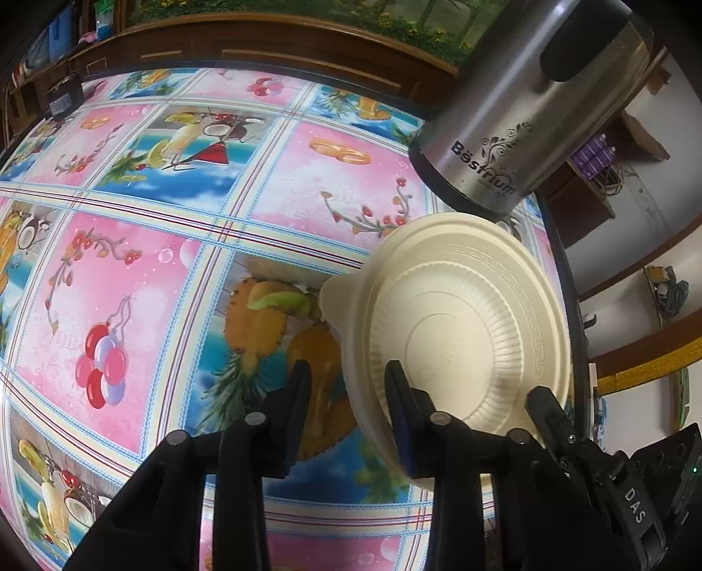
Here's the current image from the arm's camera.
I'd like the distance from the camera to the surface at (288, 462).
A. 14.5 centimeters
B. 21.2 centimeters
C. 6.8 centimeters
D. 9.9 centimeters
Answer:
C. 6.8 centimeters
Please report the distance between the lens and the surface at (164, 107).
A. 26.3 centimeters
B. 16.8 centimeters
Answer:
B. 16.8 centimeters
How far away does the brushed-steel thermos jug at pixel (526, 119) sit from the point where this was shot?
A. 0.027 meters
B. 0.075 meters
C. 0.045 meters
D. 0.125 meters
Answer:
D. 0.125 meters
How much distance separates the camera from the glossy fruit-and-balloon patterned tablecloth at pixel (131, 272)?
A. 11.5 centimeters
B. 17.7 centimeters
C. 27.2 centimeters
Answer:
A. 11.5 centimeters
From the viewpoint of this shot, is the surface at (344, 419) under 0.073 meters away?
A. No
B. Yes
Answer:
A. No
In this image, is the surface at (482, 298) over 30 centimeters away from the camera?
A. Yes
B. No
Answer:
B. No
